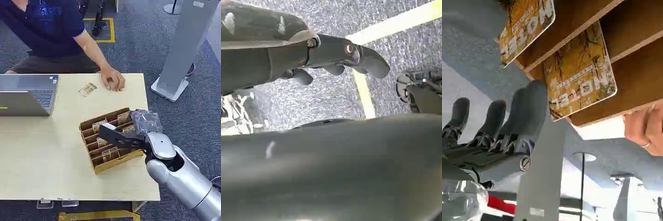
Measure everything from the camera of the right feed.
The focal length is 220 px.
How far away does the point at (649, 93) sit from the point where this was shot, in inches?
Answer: It's about 5.8 inches away.
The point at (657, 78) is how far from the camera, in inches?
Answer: Estimated at 5.8 inches.
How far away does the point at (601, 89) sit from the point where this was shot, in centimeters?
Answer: I'd estimate 14.4 centimeters.
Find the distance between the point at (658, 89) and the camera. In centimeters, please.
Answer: Around 14.5 centimeters.
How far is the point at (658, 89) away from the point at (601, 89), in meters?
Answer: Just about 0.032 meters.
